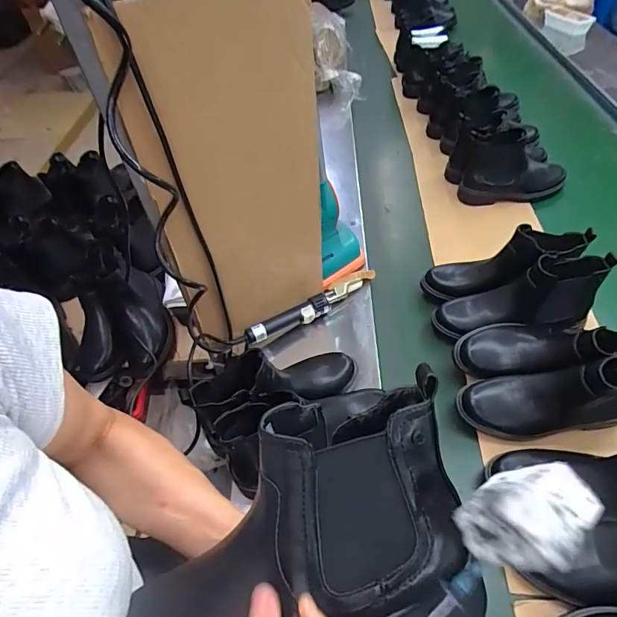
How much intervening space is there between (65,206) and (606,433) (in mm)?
1300

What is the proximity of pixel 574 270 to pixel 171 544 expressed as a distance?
2.217 ft

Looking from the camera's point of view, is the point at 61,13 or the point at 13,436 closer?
the point at 13,436

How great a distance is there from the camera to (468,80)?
1.19 m

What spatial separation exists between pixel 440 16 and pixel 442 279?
190.5 cm

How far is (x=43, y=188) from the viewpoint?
1144 millimetres

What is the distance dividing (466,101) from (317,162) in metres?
0.62

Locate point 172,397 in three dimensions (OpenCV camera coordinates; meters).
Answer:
(-0.321, 0.210, 1.003)

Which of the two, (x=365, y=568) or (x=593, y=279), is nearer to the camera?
(x=365, y=568)

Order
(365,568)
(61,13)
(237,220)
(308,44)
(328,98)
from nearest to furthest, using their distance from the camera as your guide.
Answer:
(365,568) → (61,13) → (308,44) → (237,220) → (328,98)

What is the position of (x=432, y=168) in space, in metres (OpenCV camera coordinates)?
(0.326, -0.369, 1.117)

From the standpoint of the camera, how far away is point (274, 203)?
86.1cm

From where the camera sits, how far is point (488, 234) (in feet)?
3.40

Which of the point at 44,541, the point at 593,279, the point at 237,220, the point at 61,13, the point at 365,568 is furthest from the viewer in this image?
the point at 237,220

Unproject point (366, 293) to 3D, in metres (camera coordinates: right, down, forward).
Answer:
(0.114, -0.029, 0.837)

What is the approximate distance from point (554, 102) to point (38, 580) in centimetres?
185.3

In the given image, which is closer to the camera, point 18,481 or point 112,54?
point 18,481

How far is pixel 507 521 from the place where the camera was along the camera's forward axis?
215 millimetres

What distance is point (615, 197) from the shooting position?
111.3cm

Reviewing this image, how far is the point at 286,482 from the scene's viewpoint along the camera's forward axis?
25.6 cm

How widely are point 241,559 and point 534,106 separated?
175.4cm

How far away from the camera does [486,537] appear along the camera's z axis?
224 millimetres

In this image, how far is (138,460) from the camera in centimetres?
37.2
